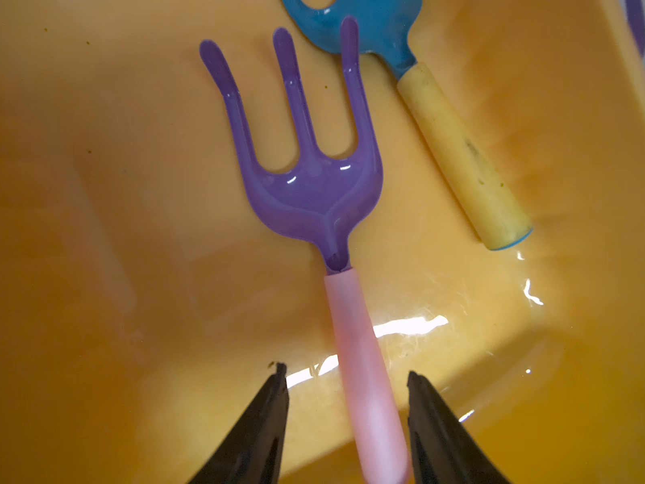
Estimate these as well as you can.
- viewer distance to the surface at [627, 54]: 9 cm.
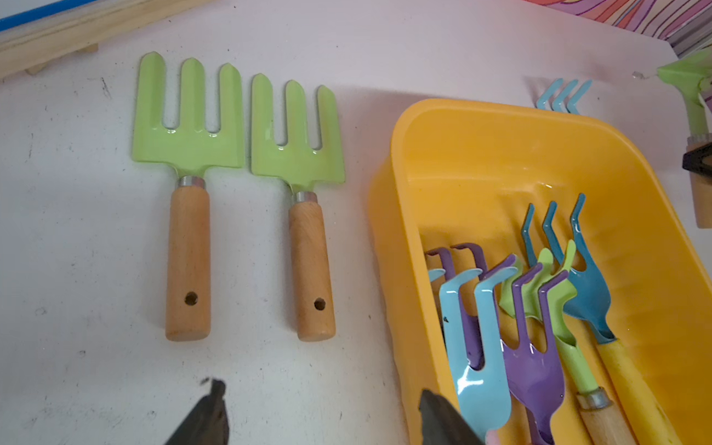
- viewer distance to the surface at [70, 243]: 19 cm.
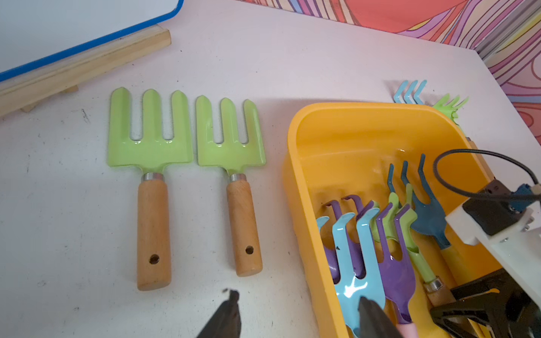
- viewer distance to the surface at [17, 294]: 19 cm.
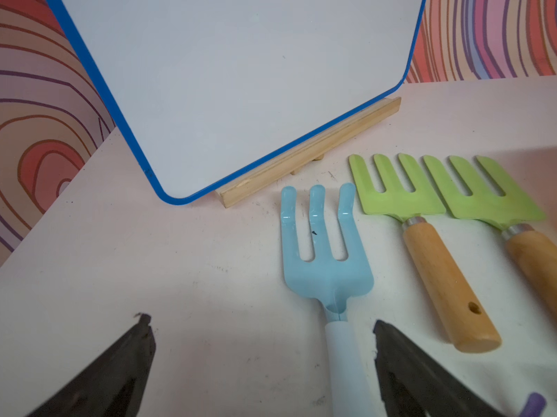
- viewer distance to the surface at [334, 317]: 15 cm.
